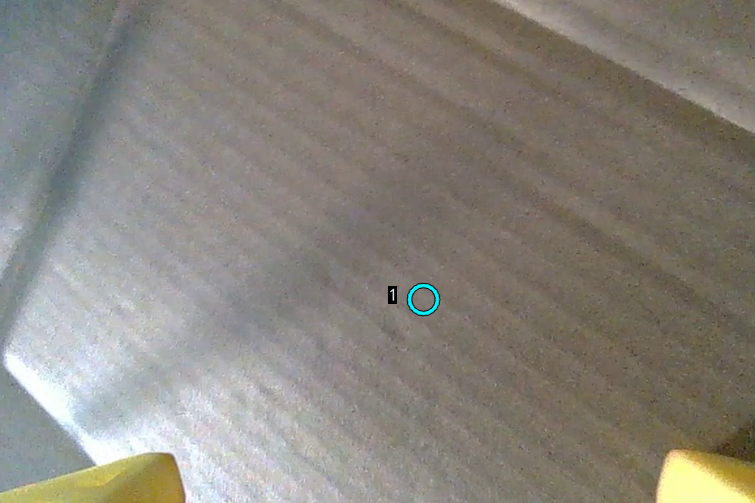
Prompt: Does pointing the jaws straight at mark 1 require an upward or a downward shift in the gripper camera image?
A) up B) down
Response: A

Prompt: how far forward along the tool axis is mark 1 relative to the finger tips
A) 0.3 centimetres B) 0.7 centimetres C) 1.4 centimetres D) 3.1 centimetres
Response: D

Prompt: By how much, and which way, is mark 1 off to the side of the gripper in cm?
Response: 0.1 centimetres to the right

